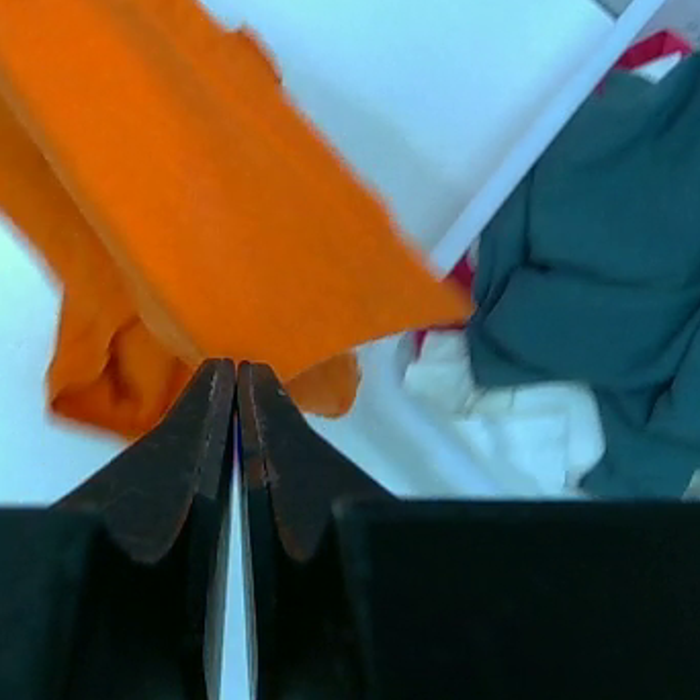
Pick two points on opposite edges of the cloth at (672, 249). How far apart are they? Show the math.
Real size ≈ 22.5 cm
Endpoints: (660, 83), (690, 481)
Size in the image = √((690 - 660)² + (481 - 83)²) = 399 px
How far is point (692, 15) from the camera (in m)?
0.466
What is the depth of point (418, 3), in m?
0.523
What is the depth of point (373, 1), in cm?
51.7
